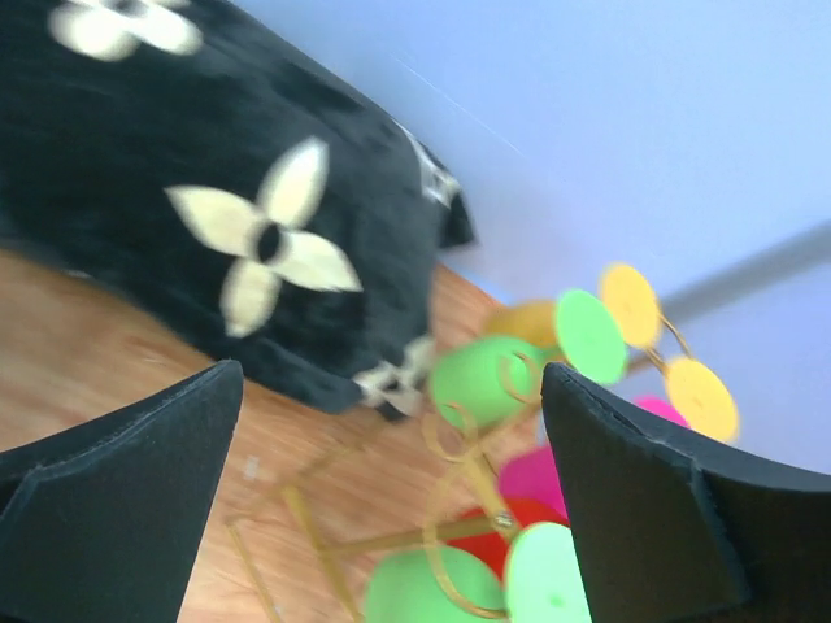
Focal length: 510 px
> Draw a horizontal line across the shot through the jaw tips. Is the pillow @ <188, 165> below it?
No
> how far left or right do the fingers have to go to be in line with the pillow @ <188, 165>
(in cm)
Left: 17.2 cm
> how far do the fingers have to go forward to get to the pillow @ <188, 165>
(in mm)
266 mm
